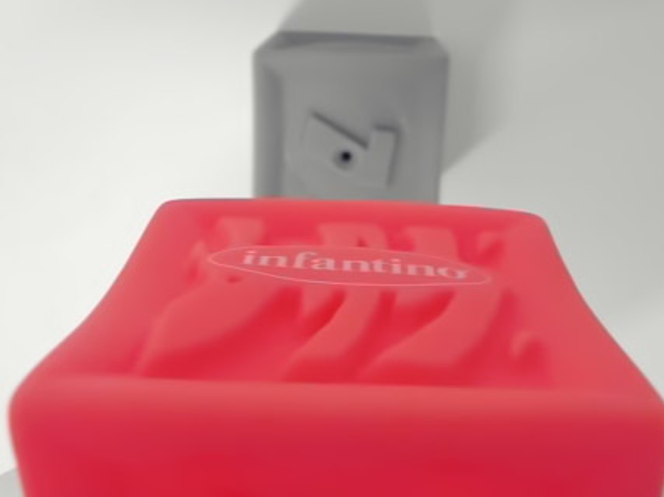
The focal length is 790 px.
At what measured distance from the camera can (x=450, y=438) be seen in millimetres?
71

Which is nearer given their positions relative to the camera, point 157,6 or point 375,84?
point 375,84

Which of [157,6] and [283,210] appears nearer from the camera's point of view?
[283,210]

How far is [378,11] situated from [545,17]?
2.18 inches

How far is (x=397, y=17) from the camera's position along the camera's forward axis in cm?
25.8

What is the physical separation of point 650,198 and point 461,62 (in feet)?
0.274

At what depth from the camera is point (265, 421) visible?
0.233ft

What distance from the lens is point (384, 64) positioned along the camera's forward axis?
0.213m

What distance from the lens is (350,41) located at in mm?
259

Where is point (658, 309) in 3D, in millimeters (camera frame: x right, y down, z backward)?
(121, 23, -290)

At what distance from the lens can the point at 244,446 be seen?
71mm

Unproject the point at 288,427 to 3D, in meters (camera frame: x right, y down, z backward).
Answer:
(-0.004, 0.016, -0.071)

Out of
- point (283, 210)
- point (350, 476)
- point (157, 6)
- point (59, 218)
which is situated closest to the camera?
point (350, 476)

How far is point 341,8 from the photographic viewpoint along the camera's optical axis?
258 mm

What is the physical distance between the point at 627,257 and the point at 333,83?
0.135m

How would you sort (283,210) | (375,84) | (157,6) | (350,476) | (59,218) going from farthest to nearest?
1. (59,218)
2. (157,6)
3. (375,84)
4. (283,210)
5. (350,476)

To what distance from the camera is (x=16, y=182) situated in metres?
0.285

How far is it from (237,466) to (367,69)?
158mm

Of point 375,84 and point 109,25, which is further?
point 109,25

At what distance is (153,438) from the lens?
7.1cm

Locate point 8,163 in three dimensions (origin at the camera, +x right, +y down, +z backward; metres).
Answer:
(-0.114, -0.030, -0.283)

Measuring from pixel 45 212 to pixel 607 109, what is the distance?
20.2 centimetres

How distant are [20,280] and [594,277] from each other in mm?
211
